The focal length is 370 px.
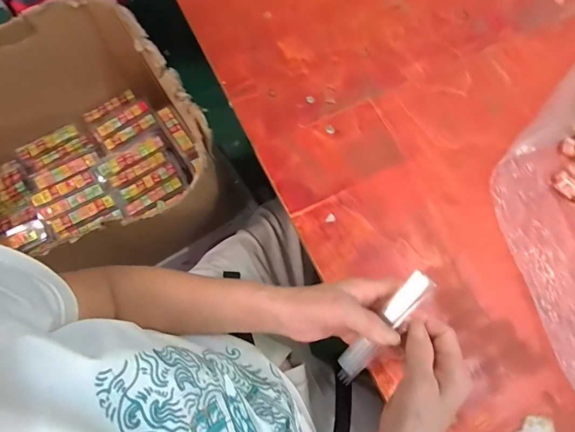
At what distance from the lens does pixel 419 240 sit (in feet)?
1.518

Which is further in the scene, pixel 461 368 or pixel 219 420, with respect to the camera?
pixel 461 368

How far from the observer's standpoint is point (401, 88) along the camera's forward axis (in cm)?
53.8

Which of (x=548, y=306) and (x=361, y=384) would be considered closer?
(x=548, y=306)

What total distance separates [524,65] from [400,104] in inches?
8.12

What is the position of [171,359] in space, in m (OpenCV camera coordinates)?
(-0.084, 0.104, 0.265)

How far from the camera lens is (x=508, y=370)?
411mm

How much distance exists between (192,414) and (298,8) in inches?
23.26

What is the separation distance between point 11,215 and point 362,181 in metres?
0.727

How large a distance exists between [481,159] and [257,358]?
0.382 metres

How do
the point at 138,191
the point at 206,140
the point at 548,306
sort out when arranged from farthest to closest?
the point at 138,191 → the point at 206,140 → the point at 548,306

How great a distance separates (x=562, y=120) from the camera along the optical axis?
50.1 centimetres

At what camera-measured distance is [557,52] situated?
1.837 ft

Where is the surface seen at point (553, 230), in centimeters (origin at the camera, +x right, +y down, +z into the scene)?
(33.6, 1.8, 46.2)

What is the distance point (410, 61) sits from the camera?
555 millimetres

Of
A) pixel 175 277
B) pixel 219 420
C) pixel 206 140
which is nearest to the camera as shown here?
pixel 219 420

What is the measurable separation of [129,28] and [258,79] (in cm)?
30.5

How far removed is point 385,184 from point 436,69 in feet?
0.701

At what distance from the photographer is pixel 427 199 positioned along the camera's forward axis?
18.77 inches

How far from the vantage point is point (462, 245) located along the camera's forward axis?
46.0cm

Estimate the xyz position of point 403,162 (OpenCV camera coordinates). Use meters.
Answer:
(0.157, -0.072, 0.494)

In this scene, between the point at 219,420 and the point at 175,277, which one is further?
the point at 175,277

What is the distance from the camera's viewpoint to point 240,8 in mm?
603
